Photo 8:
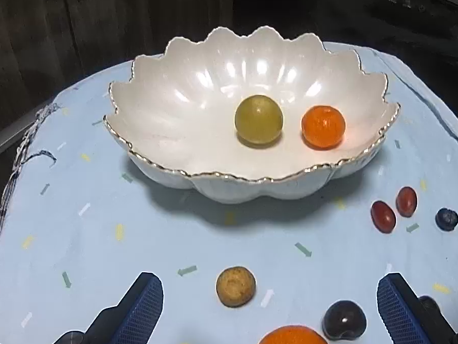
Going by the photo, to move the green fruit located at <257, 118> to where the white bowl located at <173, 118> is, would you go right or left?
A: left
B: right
A
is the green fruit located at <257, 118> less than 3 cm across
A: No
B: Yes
A
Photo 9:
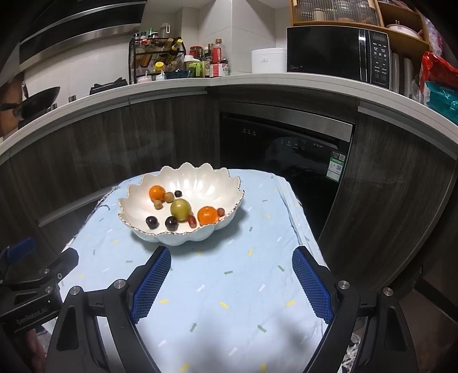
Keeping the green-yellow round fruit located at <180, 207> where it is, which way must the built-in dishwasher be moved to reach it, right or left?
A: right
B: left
B
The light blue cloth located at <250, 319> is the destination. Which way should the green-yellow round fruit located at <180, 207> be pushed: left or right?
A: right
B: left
A
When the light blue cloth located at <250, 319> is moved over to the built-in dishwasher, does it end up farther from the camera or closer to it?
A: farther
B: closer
A
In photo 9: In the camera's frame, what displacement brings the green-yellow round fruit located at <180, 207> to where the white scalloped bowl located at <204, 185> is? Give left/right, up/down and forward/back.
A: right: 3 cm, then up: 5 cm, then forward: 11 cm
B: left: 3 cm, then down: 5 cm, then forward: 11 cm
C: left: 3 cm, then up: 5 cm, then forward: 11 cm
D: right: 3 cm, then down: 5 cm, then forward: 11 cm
A
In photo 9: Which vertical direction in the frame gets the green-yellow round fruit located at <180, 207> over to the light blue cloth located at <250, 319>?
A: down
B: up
A
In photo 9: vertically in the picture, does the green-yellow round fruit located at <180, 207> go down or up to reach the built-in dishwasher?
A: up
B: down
A
